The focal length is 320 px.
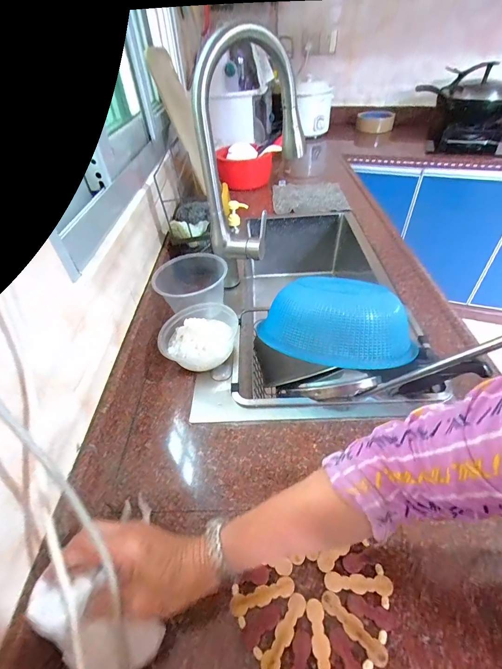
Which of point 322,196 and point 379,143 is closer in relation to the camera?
point 322,196

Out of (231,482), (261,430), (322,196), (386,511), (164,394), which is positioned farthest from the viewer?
(322,196)

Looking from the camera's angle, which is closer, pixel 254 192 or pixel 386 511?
pixel 386 511

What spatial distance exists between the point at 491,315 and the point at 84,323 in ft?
5.96

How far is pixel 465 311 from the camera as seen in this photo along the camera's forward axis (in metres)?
1.60

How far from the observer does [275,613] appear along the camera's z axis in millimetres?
313

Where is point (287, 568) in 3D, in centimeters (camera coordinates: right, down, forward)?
(3.9, 24.9, 33.6)

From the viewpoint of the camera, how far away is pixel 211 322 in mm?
566

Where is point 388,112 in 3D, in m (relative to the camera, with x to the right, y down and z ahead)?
(0.603, -0.977, 1.389)

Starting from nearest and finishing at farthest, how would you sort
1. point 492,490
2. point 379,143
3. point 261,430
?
point 492,490 → point 261,430 → point 379,143

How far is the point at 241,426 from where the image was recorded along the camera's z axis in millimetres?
464

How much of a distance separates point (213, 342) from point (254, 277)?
56.3 cm

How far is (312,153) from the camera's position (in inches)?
57.90

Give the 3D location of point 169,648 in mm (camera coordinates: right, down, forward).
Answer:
(-78, 300, 302)

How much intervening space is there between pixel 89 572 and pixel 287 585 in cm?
19.3

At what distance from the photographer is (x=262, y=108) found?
1215 millimetres

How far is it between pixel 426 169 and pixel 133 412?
4.514 ft

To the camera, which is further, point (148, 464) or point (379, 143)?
point (379, 143)

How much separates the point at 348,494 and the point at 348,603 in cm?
14.7

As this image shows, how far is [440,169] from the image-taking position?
3.985 ft

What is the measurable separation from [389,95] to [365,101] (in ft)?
0.51

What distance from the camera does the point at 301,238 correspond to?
1.01 m

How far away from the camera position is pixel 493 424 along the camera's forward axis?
19.3 cm
